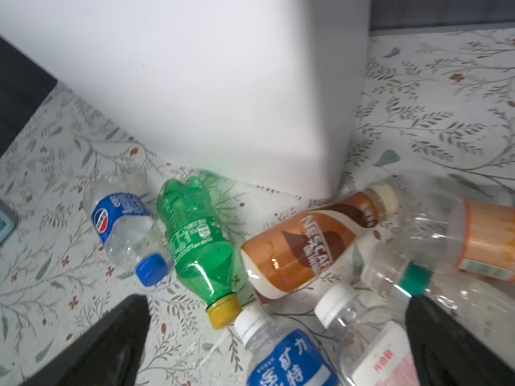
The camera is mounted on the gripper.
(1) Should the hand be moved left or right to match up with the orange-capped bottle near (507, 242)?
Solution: right
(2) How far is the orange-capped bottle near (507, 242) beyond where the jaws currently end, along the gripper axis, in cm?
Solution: 8.7
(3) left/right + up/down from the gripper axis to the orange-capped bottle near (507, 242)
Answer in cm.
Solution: 17.4 to the right, 5.5 down
